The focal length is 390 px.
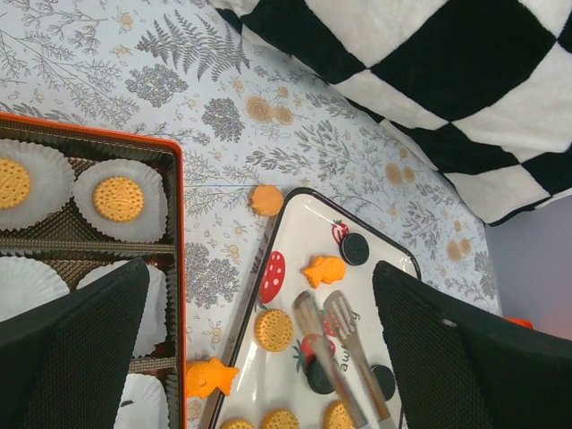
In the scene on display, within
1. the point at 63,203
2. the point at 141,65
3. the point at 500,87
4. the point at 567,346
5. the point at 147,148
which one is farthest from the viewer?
the point at 500,87

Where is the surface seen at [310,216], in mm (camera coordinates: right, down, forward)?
(32, 3, 525)

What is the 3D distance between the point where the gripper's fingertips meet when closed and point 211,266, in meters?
0.296

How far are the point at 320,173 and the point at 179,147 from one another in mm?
240

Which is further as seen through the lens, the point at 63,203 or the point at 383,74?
the point at 383,74

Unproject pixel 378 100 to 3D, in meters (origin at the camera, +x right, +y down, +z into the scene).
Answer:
(0.130, -0.161, 0.550)

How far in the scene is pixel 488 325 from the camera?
0.086m

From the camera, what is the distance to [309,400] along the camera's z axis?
0.454 metres

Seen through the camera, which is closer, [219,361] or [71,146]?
[71,146]

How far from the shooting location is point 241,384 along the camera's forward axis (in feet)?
1.358

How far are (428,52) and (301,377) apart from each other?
1.359 ft

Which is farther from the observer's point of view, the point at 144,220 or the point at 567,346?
the point at 144,220

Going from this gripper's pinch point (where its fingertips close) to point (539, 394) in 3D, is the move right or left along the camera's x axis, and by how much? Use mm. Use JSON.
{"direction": "right", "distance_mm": 49}

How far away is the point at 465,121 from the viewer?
1.779 ft

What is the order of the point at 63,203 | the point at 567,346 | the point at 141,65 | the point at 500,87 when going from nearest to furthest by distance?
the point at 567,346, the point at 63,203, the point at 141,65, the point at 500,87

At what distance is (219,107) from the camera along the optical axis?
49.2cm

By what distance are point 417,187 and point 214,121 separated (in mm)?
383

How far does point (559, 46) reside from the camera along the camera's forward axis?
47.7 cm

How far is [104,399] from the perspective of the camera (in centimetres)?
10.4

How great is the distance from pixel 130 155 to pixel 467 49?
402 mm

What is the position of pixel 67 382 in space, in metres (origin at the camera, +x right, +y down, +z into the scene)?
(-0.050, 0.039, 0.085)

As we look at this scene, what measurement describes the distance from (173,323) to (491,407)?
32.1 cm

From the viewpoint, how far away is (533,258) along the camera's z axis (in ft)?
2.489

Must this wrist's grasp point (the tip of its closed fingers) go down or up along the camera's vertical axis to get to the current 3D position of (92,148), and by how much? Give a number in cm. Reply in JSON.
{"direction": "up", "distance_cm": 8.4}

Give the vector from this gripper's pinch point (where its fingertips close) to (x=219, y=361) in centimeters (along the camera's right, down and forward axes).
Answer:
(-5.9, 12.9, 23.7)

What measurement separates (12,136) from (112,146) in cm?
8.2

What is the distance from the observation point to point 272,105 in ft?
1.785
